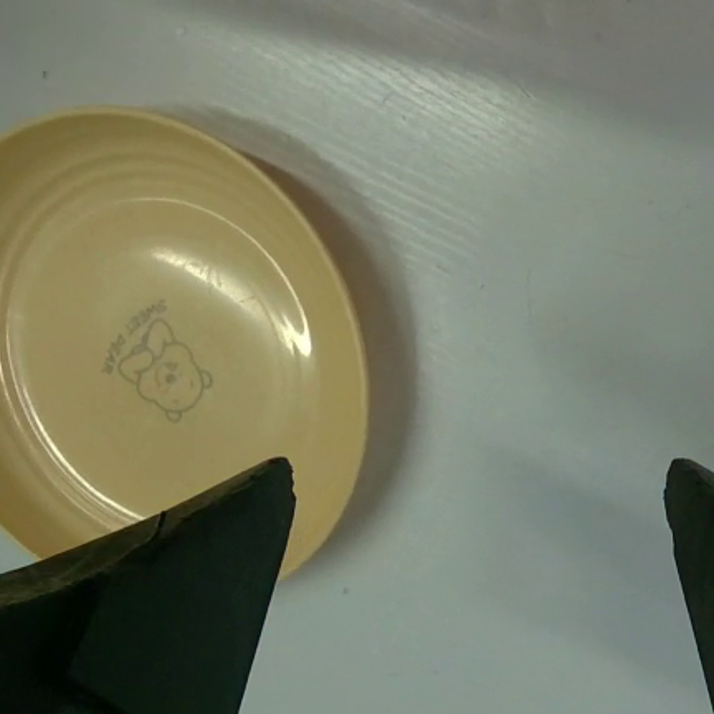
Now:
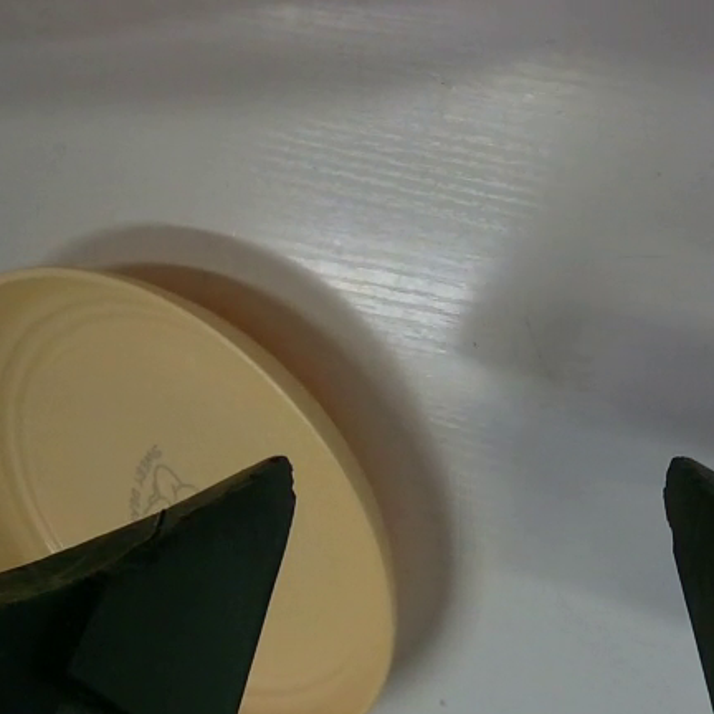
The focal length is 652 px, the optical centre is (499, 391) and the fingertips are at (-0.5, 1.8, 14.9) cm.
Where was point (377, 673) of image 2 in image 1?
[317, 534]
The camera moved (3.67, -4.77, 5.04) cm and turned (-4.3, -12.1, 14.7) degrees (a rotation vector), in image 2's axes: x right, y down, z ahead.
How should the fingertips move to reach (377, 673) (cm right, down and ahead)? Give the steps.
In image 1: (317, 534)
Lens distortion: small
Corrected for the turn = (317, 534) rotated by (4.3, 12.1, -14.7) degrees = (493, 503)
Shift in y = 503 - 673 = -170 px
Pixels from centre = 503 - 391 = 112 px
Depth = (focal length * move down - pixels from centre * move ahead) / shift = (652 * (-4.77) - 112 * 5.04) / (-170) = (-3110.04 - 564.48) / (-170) = -3674.52 / (-170) = 21.6 cm
Right of the camera = (x - centre x) * depth / focal length = (377 - 499) * 21.6 / 652 = -4.0 cm
Down from the camera = (y - centre y) * depth / focal length = (673 - 391) * 21.6 / 652 = 9.3 cm
From the fingertips = (right, down, depth) - fingertips = (-4.0, 9.3, 21.6) - (-0.5, 1.8, 14.9) = (-3.5, 7.5, 6.7) cm
Between the fingers? no
